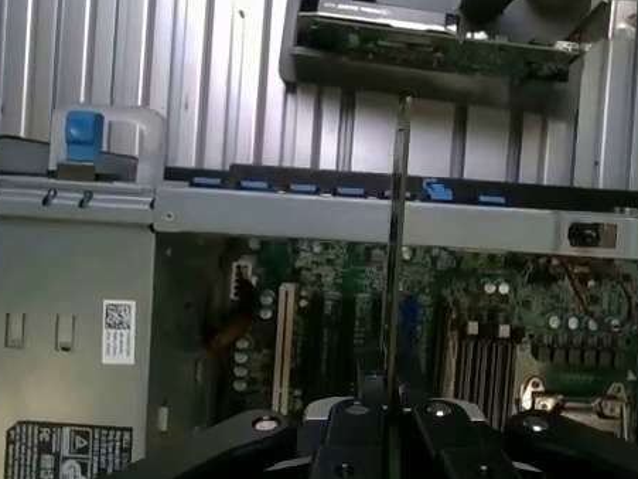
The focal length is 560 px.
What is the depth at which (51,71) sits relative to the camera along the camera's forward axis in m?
0.380

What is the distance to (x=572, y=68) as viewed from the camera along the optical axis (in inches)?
14.65

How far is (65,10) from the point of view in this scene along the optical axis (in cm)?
37.7

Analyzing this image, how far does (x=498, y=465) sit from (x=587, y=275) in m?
0.315

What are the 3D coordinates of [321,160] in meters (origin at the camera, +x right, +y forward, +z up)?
(0.002, 0.381, 0.054)

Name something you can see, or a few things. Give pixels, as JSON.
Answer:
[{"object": "stick", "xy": [396, 228]}]

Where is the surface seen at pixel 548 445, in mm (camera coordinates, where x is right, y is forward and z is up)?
(41, 98, -36)

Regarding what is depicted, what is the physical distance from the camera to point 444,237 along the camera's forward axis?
0.706ft

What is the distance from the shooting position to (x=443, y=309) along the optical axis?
0.365m

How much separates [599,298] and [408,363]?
0.275 metres

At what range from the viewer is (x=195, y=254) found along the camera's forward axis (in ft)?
0.950

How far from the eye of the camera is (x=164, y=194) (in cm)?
21.7

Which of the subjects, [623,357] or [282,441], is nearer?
[282,441]

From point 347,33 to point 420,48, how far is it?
1.76 inches

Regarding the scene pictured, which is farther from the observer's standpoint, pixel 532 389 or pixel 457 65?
pixel 532 389

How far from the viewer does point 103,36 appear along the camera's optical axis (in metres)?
0.377

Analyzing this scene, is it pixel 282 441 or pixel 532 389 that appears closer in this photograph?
pixel 282 441

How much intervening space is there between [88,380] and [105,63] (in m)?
0.239
